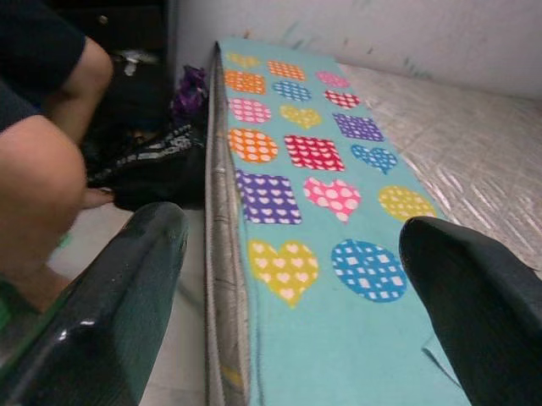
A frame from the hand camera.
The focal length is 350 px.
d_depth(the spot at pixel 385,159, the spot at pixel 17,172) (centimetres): 48.0
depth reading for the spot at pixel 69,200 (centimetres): 45.5
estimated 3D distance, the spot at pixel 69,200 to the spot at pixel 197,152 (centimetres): 57.7
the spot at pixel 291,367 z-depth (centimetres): 41.8
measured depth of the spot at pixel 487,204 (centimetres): 83.1
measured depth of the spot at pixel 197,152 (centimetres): 101.1
